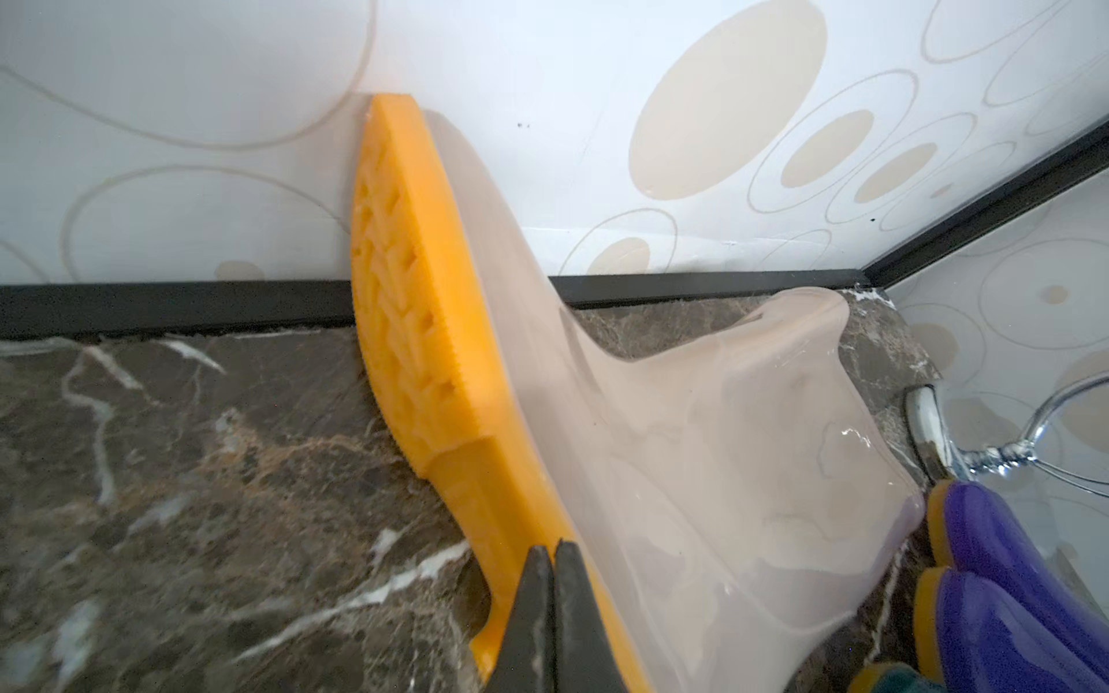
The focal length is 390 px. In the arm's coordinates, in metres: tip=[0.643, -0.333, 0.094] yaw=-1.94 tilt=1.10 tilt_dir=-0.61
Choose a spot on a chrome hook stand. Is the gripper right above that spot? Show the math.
Chrome hook stand: at (945, 458)
Spot straight below the gripper: (475, 583)
Error right in the picture ≈ 0.375 m
Error up in the picture ≈ 0.089 m
Picture right, in the arm's axes = (cos(yaw), sin(yaw)) = (cos(-1.94), sin(-1.94)) = (-0.361, -0.933)
Picture up, in the arm's axes = (-sin(yaw), cos(yaw)) = (0.933, -0.361)
Move = error right × picture right + error up × picture up = 0.375 × (-0.361, -0.933) + 0.089 × (0.933, -0.361) = (-0.052, -0.382) m
New position = tip + move = (0.643, -0.333) + (-0.052, -0.382) = (0.591, -0.715) m
Length of the move = √((-0.052)² + (-0.382)²) = 0.386 m
Lined up (within 0.02 m)? 0.386 ≥ 0.02, so no
